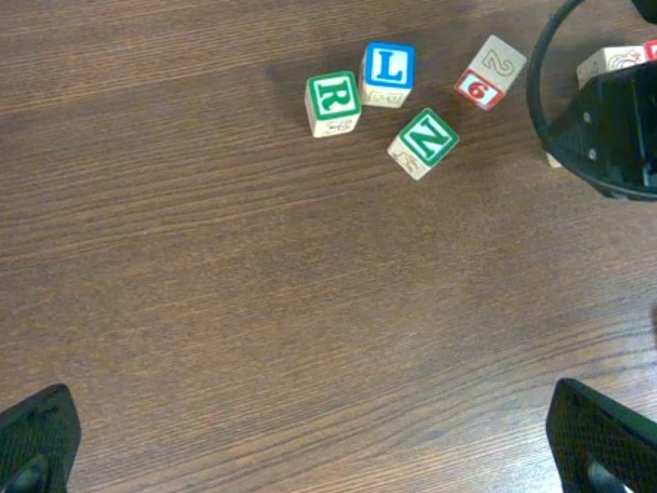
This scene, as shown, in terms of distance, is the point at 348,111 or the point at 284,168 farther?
the point at 284,168

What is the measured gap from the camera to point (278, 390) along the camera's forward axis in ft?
1.008

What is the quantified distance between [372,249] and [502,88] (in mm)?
136

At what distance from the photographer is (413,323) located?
32.1cm

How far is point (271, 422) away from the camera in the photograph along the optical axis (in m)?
0.304

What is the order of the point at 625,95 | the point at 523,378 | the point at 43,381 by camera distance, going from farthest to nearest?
the point at 523,378
the point at 43,381
the point at 625,95

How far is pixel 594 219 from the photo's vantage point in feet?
1.123

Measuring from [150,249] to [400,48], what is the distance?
0.686 feet

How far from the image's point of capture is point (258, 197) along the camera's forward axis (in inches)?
12.67

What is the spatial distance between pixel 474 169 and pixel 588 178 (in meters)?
0.083

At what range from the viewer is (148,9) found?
1.086 feet

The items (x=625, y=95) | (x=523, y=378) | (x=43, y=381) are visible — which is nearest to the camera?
(x=625, y=95)

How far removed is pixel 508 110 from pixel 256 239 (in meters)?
0.202

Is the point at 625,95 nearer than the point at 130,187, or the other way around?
the point at 625,95

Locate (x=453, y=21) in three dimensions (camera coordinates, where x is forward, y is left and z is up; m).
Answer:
(0.352, -0.092, 0.166)

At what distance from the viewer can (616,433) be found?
7.7 cm

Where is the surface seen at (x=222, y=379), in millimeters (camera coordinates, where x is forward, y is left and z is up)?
(305, 68, -85)

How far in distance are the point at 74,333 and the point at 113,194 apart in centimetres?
9.2

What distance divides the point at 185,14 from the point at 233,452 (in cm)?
29.8

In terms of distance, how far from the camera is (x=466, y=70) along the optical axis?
31.9cm

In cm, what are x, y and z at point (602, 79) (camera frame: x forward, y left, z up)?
(24.8, -14.2, 8.6)

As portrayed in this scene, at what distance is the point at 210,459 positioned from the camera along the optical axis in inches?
11.73

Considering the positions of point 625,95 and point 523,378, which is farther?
point 523,378
